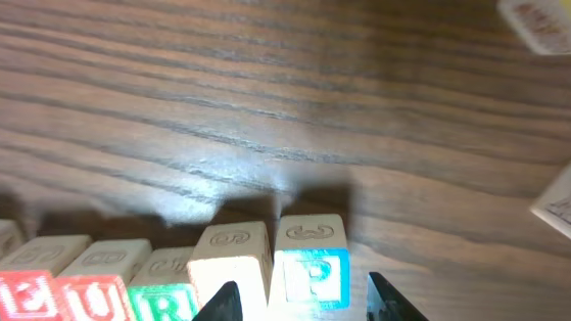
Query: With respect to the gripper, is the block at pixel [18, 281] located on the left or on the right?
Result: left
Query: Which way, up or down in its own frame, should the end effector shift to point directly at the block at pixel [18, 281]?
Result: down
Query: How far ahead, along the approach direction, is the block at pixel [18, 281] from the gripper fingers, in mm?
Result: 39 mm
